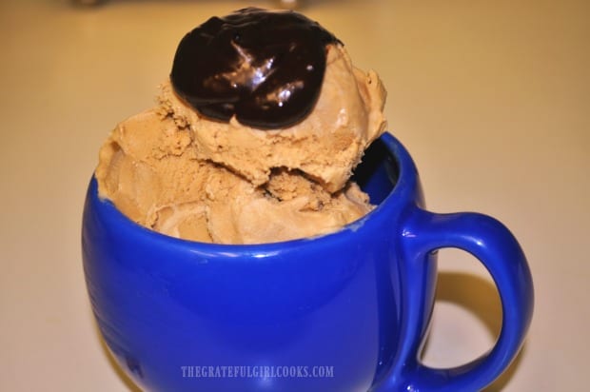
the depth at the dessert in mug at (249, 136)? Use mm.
326
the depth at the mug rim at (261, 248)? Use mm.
312
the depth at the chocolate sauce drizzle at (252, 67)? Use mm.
319
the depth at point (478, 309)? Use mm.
413
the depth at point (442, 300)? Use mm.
422
